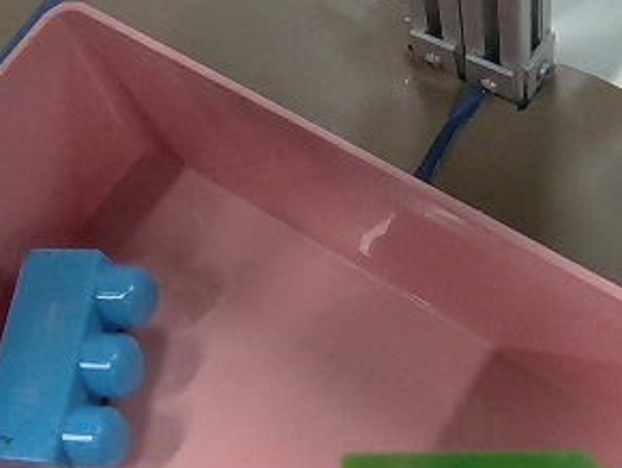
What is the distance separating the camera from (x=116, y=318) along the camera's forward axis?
0.447 metres

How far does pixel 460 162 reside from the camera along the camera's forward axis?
1.553 ft

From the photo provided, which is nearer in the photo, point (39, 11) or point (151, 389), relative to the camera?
point (151, 389)

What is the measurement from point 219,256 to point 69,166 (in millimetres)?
83

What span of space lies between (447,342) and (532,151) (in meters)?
0.103

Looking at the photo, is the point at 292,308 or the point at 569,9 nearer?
the point at 292,308

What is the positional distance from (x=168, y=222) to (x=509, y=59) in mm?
179

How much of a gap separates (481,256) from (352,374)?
99 millimetres

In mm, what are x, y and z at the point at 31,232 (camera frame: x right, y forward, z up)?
(-132, 475, 0)

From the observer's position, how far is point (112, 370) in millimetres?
429

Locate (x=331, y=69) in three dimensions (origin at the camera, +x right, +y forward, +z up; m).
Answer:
(0.010, 0.514, 0.083)

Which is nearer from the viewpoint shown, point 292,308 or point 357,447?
point 357,447

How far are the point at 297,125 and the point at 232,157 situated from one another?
0.079m

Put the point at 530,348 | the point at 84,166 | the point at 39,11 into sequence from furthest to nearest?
the point at 39,11 > the point at 84,166 > the point at 530,348

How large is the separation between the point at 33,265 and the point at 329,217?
138 mm

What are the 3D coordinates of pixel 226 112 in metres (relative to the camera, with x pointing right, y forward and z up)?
(-0.035, 0.414, 0.050)

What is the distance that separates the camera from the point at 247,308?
1.513ft

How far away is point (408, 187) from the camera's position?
358mm

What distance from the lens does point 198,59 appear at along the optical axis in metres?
0.535

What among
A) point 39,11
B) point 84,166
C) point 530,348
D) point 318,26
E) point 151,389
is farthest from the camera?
point 39,11

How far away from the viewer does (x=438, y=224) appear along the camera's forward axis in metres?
0.367

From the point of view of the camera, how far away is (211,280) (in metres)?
0.472

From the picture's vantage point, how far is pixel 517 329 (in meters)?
0.398
